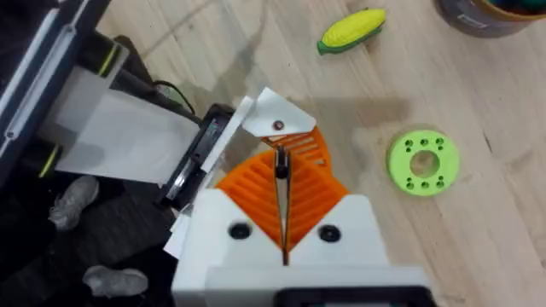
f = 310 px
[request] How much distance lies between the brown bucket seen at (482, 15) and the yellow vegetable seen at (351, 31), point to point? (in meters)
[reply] 0.137 meters
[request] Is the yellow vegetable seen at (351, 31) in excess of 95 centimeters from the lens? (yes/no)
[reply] no
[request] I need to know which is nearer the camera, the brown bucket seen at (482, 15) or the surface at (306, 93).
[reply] the brown bucket seen at (482, 15)
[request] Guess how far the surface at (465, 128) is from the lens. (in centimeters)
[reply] 41.6 centimeters
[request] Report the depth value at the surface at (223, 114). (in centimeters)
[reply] 25.3 centimeters
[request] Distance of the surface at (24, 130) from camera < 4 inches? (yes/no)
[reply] no
